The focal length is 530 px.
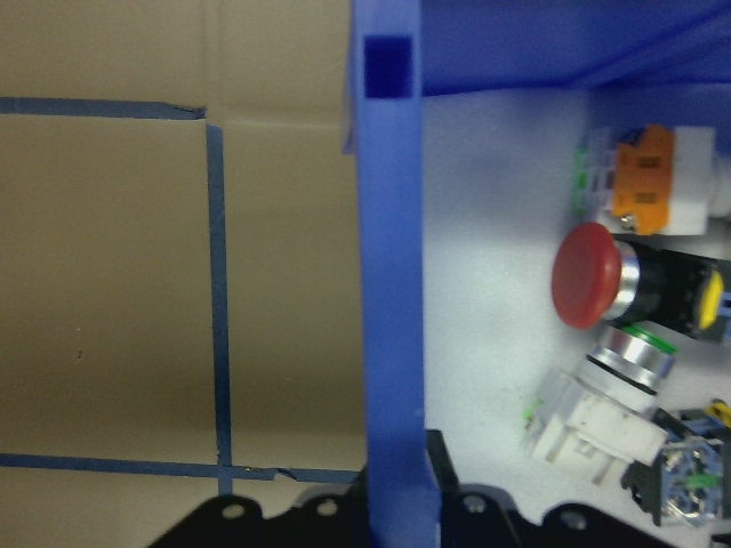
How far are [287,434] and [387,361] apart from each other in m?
0.285

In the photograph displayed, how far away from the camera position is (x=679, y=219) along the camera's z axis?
23.4 centimetres

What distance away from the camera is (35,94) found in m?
0.321

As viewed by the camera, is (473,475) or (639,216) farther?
(473,475)

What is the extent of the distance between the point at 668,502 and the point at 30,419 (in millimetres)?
394

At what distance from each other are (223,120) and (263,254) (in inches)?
3.34

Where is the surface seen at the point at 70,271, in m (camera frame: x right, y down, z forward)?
(-0.194, -0.001, 0.341)

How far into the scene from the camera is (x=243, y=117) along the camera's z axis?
321 mm

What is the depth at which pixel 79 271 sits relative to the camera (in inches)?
13.42

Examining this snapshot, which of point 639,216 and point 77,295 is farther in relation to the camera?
point 77,295

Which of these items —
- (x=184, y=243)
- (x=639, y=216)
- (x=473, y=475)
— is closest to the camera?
(x=639, y=216)

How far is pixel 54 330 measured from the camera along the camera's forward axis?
349mm

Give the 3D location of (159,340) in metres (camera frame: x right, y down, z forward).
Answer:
(-0.139, 0.045, 0.349)

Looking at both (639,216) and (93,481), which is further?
(93,481)

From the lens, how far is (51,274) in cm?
34.2

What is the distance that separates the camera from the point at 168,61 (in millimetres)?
316

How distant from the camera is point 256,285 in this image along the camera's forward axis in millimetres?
340

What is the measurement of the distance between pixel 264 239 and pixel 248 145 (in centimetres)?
5.8

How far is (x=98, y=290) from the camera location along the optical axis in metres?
0.343

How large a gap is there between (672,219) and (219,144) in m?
0.250

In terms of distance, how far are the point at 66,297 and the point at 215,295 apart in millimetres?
98

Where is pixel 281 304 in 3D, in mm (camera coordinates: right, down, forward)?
(-57, 20, 342)

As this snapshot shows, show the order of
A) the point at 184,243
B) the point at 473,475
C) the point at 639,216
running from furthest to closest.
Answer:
the point at 184,243
the point at 473,475
the point at 639,216
